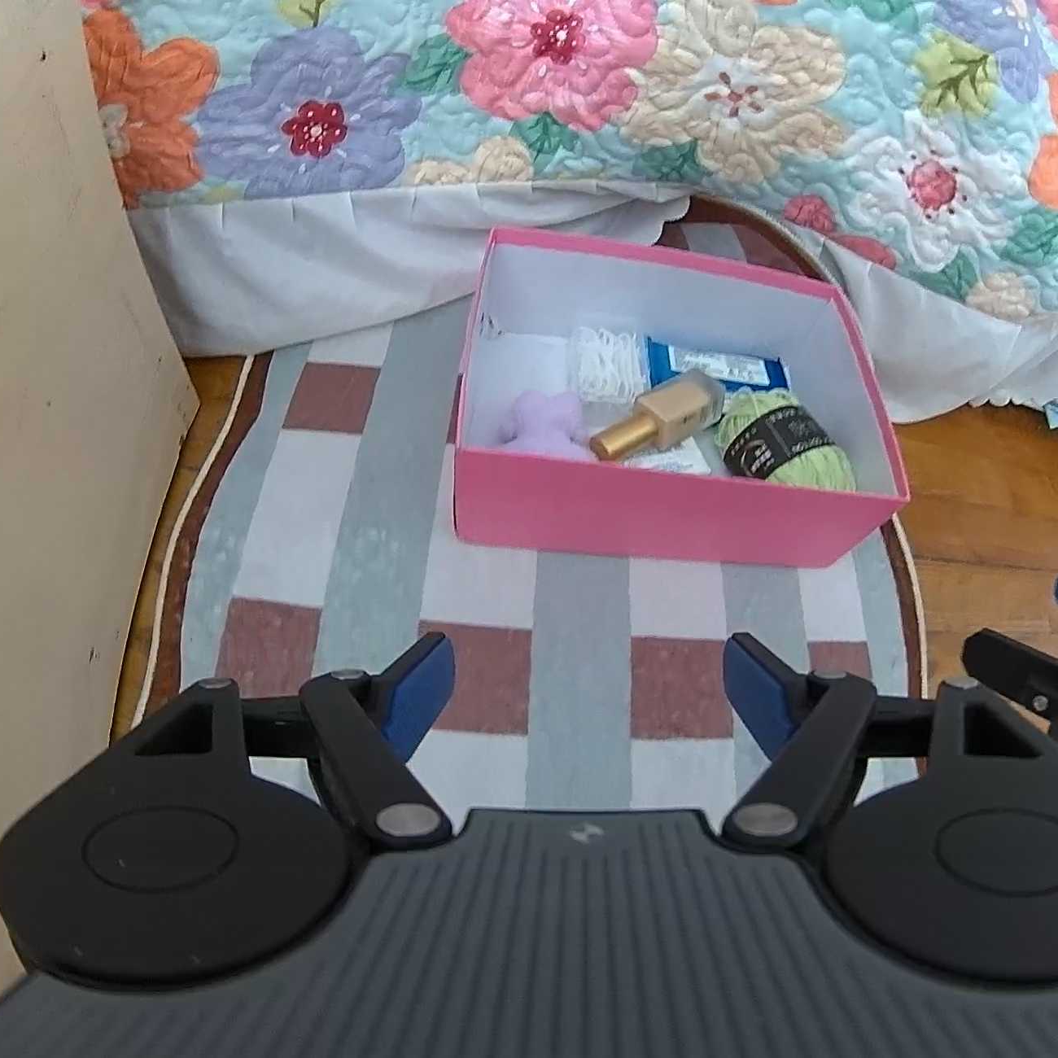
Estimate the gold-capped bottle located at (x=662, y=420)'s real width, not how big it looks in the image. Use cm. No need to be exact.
~4 cm
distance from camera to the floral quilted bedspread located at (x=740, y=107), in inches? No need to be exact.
~14 in
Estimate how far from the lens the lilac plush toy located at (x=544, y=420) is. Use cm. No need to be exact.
~43 cm
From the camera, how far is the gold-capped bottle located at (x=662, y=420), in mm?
~426 mm
